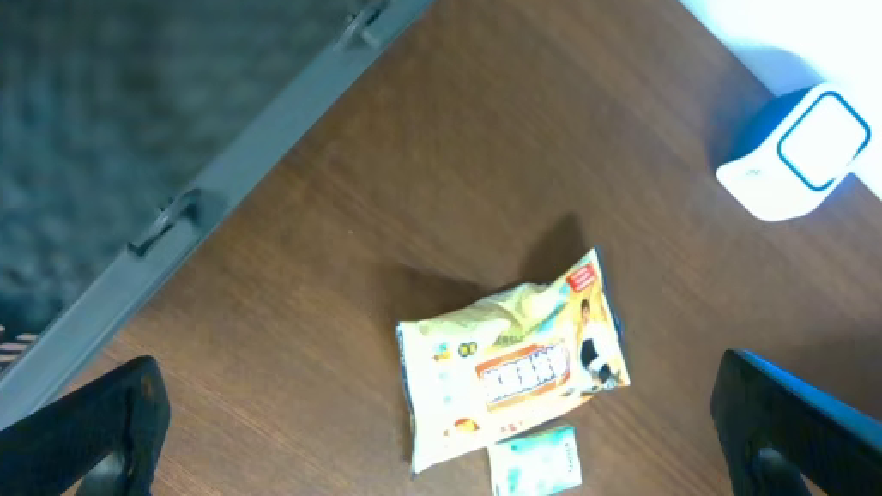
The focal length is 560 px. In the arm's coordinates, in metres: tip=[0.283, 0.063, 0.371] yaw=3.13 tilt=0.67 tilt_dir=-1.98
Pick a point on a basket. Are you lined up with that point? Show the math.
Basket: at (146, 18)
Where the gripper would land if lowered straight down: (303, 298)
Error right in the picture ≈ -0.130 m
Error up in the picture ≈ 0.214 m
Picture right, in the arm's axes = (cos(yaw), sin(yaw)) = (cos(3.13), sin(3.13)) = (-1.000, 0.012)
Picture up, in the arm's axes = (-sin(yaw), cos(yaw)) = (-0.012, -1.000)
Move = error right * picture right + error up * picture up = -0.130 * (-1.000, 0.012) + 0.214 * (-0.012, -1.000) = (0.127, -0.216) m
New position = tip + move = (0.283, 0.063) + (0.127, -0.216) = (0.410, -0.153) m
Length of the move = sqrt(0.127^2 + (-0.216)^2) = 0.251 m
Lined up (within 0.02 m)? 0.251 >= 0.02, so no
